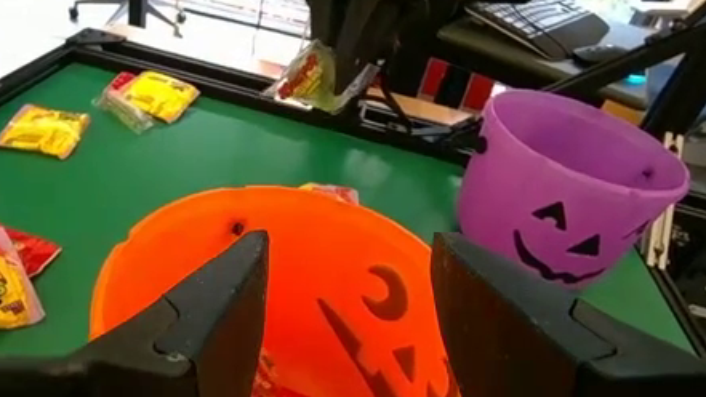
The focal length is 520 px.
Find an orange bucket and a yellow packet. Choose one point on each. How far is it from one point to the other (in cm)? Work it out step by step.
Orange bucket: pixel (353, 344), depth ~ 31.9 cm
Yellow packet: pixel (44, 130), depth ~ 52.8 cm
Gap in the image plane ~ 32.4 cm
Depth gap = 52.8 - 31.9 = 20.9 cm
Distance = sqrt(gap in the image plane**2 + depth gap**2) = sqrt(32.4**2 + 20.9**2) = 38.6 cm
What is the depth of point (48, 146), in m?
0.510
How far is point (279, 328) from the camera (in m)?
0.335
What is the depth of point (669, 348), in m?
0.060
